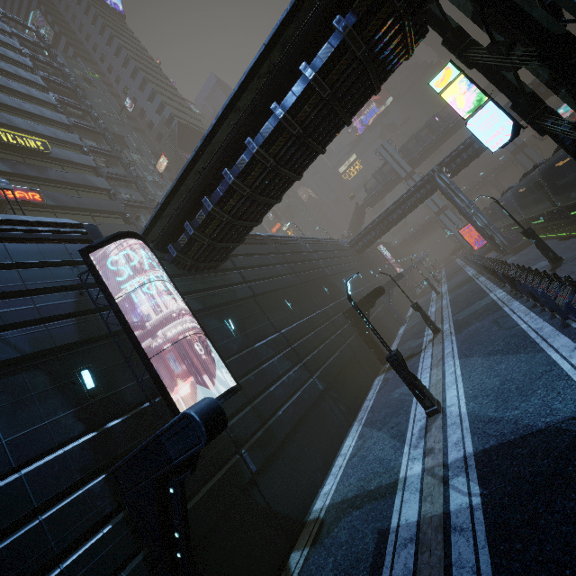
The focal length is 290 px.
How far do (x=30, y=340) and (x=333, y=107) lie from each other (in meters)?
10.9

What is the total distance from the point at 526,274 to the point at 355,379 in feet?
35.6

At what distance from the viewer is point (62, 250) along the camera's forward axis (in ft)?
30.5

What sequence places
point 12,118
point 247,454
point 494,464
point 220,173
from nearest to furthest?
point 494,464 < point 247,454 < point 220,173 < point 12,118

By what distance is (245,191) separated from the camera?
1041 cm

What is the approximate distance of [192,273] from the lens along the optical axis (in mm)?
13102

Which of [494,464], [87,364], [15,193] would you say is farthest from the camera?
[15,193]

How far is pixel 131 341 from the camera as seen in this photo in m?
8.60

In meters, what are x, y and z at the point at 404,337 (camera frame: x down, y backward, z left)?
(4.41, -25.91, -10.48)

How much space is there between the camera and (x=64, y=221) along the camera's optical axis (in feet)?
35.1

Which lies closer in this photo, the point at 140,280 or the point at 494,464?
the point at 494,464

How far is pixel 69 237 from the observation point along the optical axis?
33.9 feet

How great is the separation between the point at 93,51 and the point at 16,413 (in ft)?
240

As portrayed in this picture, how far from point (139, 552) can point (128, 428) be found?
8.53 ft

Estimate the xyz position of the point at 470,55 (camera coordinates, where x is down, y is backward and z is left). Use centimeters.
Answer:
(-688, -852, -539)

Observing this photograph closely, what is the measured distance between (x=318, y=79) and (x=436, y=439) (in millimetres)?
11322

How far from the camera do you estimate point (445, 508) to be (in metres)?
6.35

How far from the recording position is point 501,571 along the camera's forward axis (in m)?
4.54

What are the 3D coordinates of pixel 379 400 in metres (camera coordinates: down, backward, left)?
(5.98, -15.24, -4.83)

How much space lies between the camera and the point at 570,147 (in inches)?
315

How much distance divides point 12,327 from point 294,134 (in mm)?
9591

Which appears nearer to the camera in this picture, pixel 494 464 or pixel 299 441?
pixel 494 464
